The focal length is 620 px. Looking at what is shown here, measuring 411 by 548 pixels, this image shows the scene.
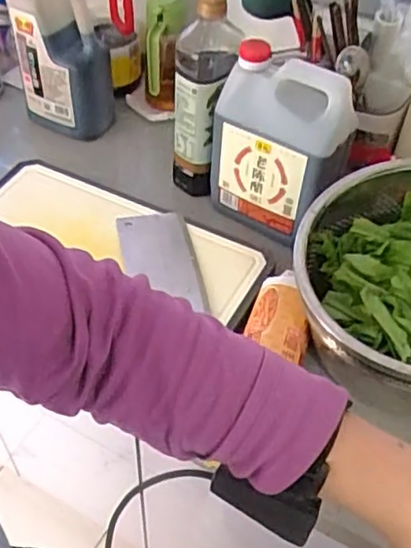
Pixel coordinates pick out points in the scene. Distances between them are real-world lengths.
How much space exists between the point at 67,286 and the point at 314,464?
166mm

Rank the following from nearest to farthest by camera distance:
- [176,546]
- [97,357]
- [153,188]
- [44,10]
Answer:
[97,357] → [44,10] → [153,188] → [176,546]

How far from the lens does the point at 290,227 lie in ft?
2.814

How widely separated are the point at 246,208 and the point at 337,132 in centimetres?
17.8

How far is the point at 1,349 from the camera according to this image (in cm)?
28.7

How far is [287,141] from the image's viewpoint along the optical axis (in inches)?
30.80

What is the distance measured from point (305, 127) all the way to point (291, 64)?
0.239 feet

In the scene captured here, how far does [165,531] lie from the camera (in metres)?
1.166

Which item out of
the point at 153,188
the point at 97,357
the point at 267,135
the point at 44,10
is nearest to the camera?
the point at 97,357

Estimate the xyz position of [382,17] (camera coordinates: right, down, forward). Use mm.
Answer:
(222, -322, 843)

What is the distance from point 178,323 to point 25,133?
0.814 meters

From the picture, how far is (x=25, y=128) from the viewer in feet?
3.471

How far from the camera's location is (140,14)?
97.8 centimetres

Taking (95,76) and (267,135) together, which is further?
(95,76)

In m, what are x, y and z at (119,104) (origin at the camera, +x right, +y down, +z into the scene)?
(-0.146, -0.282, 1.067)

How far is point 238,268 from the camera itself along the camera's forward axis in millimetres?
836

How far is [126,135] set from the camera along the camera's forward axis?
1.045 m

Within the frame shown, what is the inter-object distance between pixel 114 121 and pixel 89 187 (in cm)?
20.1

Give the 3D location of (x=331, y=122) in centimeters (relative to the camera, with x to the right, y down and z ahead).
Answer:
(14.1, -17.0, 73.8)

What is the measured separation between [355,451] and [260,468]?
0.180ft

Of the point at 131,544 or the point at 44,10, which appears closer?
the point at 44,10

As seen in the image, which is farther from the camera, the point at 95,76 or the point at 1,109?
the point at 1,109

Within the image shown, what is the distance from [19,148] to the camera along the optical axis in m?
1.079
